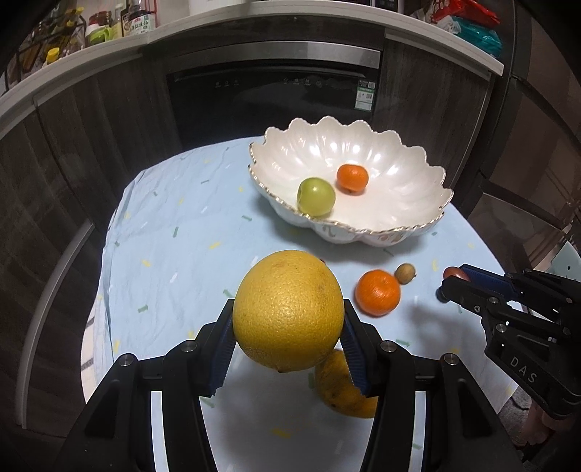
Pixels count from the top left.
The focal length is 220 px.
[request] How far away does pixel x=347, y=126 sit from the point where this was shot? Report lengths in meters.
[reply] 0.360 meters
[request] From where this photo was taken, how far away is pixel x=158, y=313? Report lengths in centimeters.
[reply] 20.1 centimeters
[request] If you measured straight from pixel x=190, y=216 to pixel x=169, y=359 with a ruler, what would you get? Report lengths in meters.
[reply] 0.256 meters
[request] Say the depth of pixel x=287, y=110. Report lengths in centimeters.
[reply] 51.8 centimeters
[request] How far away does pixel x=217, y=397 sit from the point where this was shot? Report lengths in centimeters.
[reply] 15.5 centimeters
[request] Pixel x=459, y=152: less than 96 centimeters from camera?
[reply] Yes
